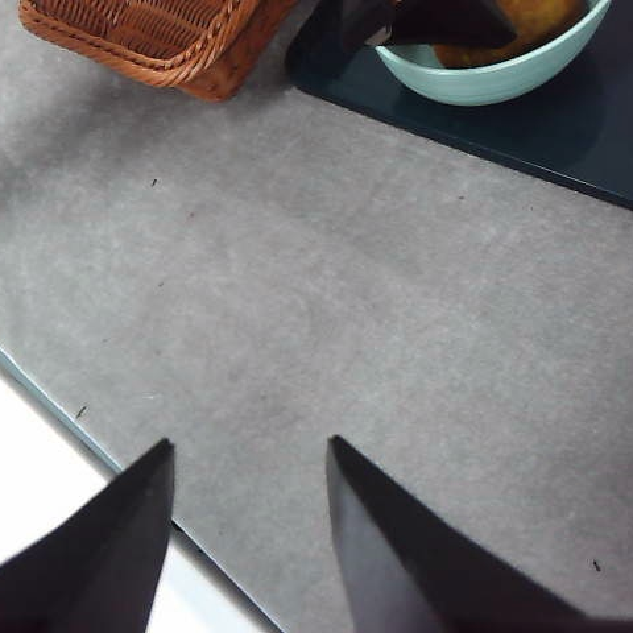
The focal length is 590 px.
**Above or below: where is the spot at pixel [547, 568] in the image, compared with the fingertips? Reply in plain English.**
In the image, the spot at pixel [547, 568] is below the fingertips.

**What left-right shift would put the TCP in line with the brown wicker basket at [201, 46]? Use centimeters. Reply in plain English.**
Compared with the fingertips, the brown wicker basket at [201, 46] sits off to the side by 2.6 cm left.

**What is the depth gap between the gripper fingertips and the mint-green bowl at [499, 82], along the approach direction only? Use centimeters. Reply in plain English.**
Along where the gripper points, the separation between its tips and the mint-green bowl at [499, 82] is 18.4 cm.

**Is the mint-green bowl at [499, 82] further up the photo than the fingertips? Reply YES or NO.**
YES.

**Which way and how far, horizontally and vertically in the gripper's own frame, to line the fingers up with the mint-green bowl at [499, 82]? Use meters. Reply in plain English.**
Aligning the claw with the mint-green bowl at [499, 82] in the gripper's own frame takes 0.112 m right and 0.072 m up.

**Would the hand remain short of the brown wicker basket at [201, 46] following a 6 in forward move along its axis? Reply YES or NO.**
YES

